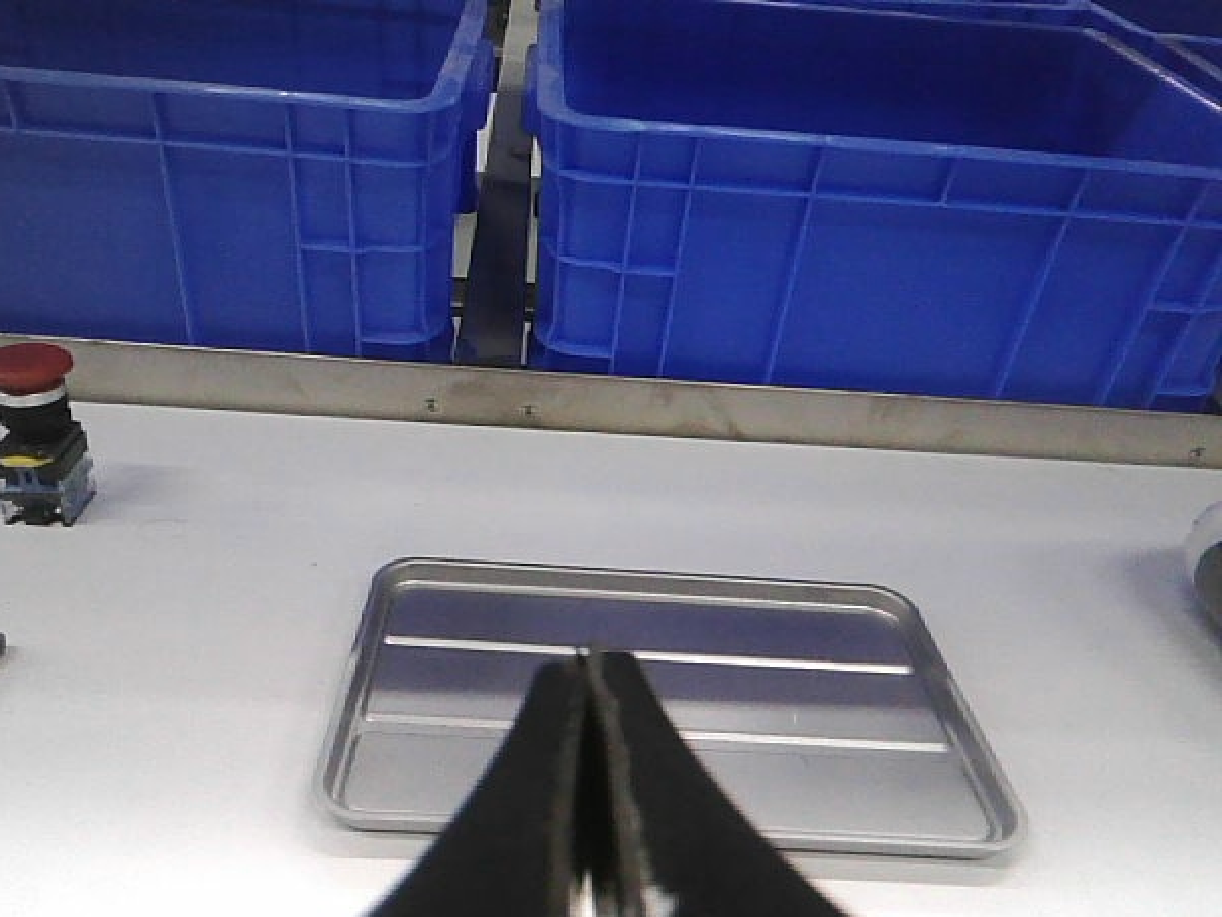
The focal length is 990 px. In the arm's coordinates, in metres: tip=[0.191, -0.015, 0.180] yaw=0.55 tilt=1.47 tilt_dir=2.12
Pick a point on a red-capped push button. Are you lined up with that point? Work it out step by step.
Red-capped push button: at (21, 368)
Going straight down, the gripper lands: below the picture
Gap right in the picture: about -0.237 m
Gap up in the picture: about 0.310 m
Picture right, in the arm's axes = (cos(yaw), sin(yaw)) = (cos(0.55), sin(0.55)) = (0.853, 0.523)
Picture up, in the arm's axes = (-sin(yaw), cos(yaw)) = (-0.523, 0.853)
Move = gap right * picture right + gap up * picture up = -0.237 * (0.853, 0.523) + 0.310 * (-0.523, 0.853) = (-0.364, 0.140) m
Target = tip + move = (0.191, -0.015) + (-0.364, 0.140) = (-0.173, 0.125) m
Length of the move = sqrt((-0.364)^2 + 0.140^2) = 0.390 m
Lined up (within 0.02 m)? 0.390 >= 0.02, so no
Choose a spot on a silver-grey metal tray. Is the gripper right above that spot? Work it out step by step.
Silver-grey metal tray: at (810, 691)
Going straight down, the gripper lands: below the picture
Gap right in the picture: about 0.096 m
Gap up in the picture: about 0.224 m
Picture right, in the arm's axes = (cos(yaw), sin(yaw)) = (cos(0.55), sin(0.55)) = (0.853, 0.523)
Picture up, in the arm's axes = (-sin(yaw), cos(yaw)) = (-0.523, 0.853)
Move = gap right * picture right + gap up * picture up = 0.096 * (0.853, 0.523) + 0.224 * (-0.523, 0.853) = (-0.035, 0.241) m
Target = tip + move = (0.191, -0.015) + (-0.035, 0.241) = (0.156, 0.226) m
Length of the move = sqrt((-0.035)^2 + 0.241^2) = 0.244 m
Lined up (within 0.02 m)? 0.244 >= 0.02, so no
